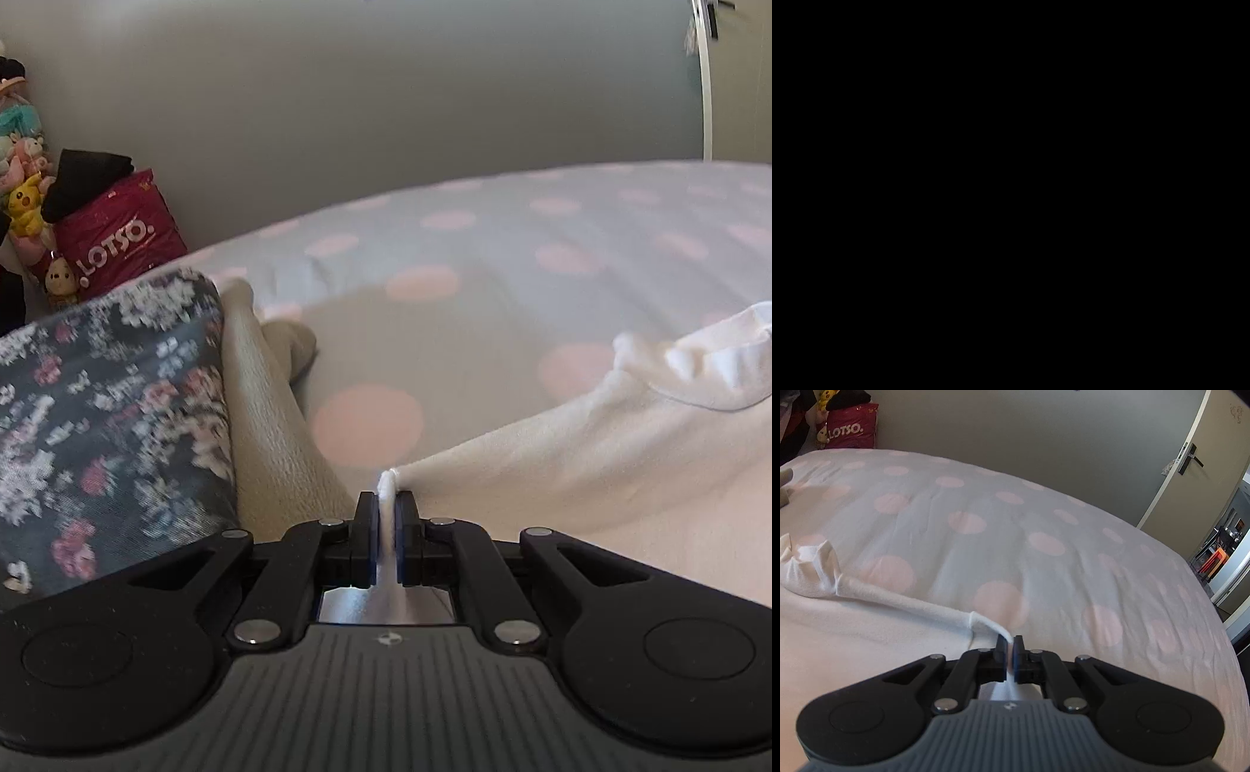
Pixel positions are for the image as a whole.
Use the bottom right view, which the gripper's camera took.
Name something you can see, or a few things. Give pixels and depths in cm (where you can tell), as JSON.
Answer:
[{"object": "bed cover", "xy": [1045, 543], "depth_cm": 40.0}, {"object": "open door", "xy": [1191, 466]}]

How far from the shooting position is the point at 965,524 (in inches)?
14.24

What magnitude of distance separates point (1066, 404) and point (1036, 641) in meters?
1.360

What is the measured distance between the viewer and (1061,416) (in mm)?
982

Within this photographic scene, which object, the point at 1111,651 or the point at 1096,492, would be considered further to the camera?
the point at 1096,492

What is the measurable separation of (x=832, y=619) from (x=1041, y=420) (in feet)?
4.503

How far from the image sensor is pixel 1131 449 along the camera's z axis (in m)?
1.030

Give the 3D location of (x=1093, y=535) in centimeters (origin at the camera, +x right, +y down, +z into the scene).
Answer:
(19.9, -12.9, 50.3)

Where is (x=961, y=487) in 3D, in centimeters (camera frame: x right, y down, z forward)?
(-11.5, -23.2, 46.2)

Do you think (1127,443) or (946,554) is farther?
(1127,443)

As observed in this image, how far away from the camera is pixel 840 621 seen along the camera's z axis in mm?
177

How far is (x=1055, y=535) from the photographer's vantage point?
0.433 m

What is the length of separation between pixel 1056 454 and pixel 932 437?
2.613 feet

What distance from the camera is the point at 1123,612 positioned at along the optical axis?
13.05 inches

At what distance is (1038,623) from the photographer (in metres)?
0.265

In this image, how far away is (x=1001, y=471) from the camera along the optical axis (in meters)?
1.246

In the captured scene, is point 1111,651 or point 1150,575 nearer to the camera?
point 1111,651

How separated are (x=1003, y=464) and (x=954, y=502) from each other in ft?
3.312
